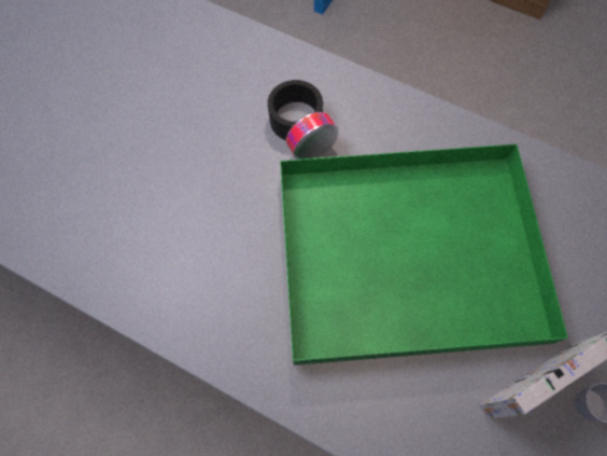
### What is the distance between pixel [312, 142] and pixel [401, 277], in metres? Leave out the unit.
0.26

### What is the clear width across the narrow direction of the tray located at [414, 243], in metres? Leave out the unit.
0.32

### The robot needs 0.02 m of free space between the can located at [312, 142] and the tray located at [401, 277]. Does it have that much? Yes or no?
No

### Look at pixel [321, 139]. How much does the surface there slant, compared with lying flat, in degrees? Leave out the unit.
90

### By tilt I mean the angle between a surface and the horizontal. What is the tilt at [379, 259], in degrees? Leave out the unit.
0

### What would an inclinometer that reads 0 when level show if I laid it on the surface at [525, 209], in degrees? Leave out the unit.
89

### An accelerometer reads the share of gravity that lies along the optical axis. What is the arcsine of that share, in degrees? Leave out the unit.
66

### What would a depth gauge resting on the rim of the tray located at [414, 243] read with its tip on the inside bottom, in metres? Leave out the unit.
0.04

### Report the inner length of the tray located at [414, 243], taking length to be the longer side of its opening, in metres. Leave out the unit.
0.39

